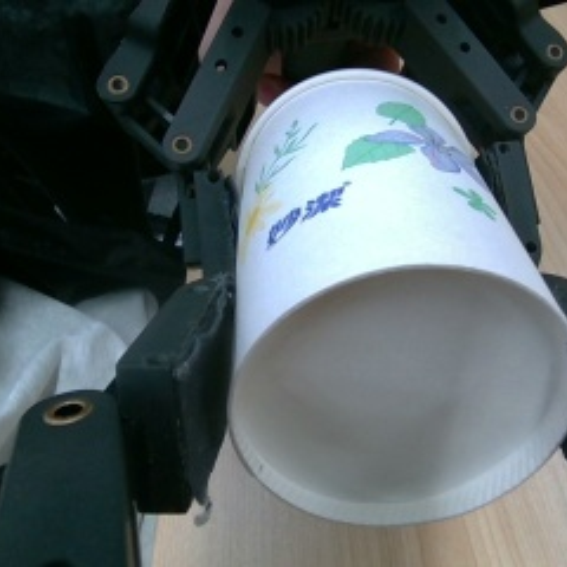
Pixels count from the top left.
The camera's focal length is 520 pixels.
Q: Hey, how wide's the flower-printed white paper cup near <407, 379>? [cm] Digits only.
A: 4.5
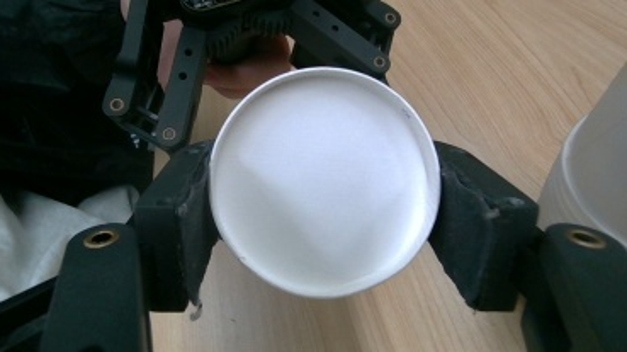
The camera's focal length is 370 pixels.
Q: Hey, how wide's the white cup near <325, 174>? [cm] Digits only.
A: 5.1
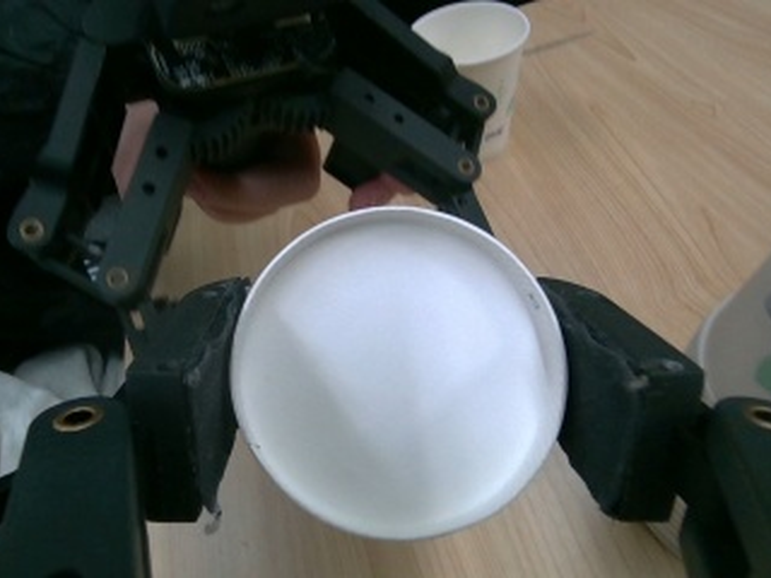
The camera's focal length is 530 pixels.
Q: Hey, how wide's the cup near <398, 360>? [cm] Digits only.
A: 5.1
